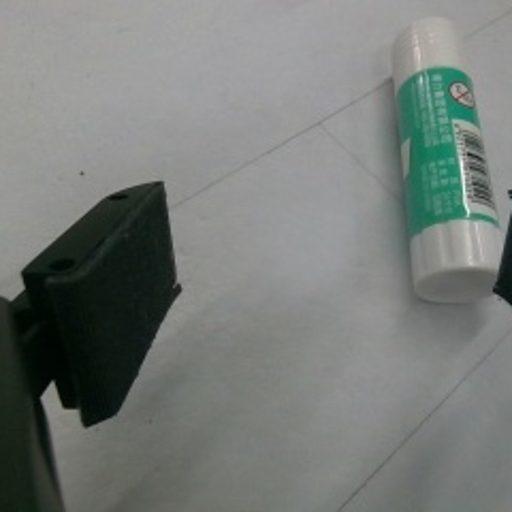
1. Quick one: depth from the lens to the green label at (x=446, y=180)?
I'd say 12.8 centimetres.
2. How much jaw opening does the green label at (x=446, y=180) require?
Maybe 2.2 centimetres.
